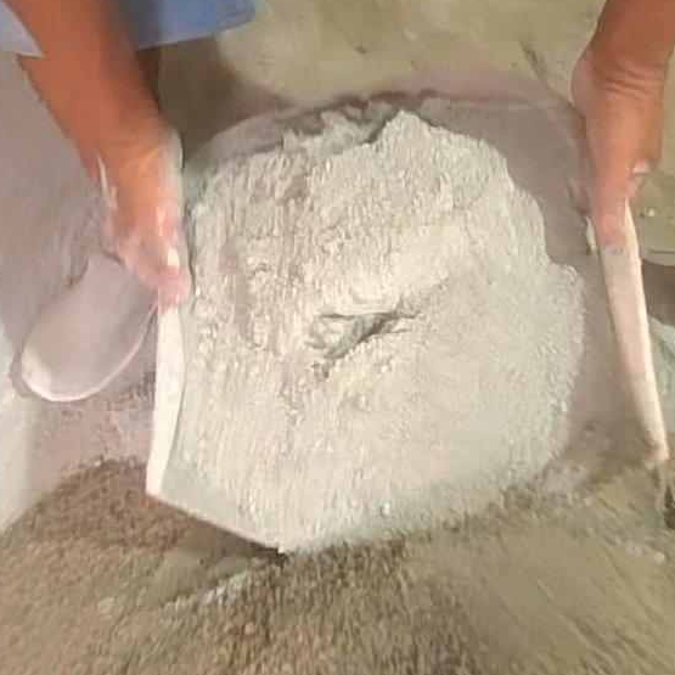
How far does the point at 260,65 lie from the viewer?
103.2cm

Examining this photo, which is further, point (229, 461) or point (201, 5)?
point (201, 5)

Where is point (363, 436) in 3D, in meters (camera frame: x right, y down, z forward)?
(0.017, 0.064, 0.454)

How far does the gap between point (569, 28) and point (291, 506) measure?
0.88 metres

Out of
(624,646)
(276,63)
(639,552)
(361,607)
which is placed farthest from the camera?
(276,63)

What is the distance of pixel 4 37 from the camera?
0.53 metres

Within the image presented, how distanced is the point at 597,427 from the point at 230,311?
0.856 feet

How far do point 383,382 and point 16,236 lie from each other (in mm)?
452

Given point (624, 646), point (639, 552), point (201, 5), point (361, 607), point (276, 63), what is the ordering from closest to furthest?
point (624, 646), point (361, 607), point (639, 552), point (201, 5), point (276, 63)

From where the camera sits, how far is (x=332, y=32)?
3.432ft

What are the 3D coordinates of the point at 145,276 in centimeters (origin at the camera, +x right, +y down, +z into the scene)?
(-14.4, -4.6, 54.5)

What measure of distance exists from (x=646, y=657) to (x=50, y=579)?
0.44m

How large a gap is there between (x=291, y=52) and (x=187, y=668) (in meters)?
0.87

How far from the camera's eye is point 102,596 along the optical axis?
0.52m

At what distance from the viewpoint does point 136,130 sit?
46.9 centimetres

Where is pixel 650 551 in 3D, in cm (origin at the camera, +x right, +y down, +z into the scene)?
(20.4, 13.9, 43.8)

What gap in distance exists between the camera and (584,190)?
1.644 ft

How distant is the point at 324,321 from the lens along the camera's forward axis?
461mm

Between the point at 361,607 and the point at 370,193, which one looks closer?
the point at 361,607

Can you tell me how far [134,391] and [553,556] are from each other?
0.44 metres

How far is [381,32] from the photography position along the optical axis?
3.431 ft

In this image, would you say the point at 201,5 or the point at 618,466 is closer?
the point at 618,466

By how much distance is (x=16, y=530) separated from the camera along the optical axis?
63.6 centimetres
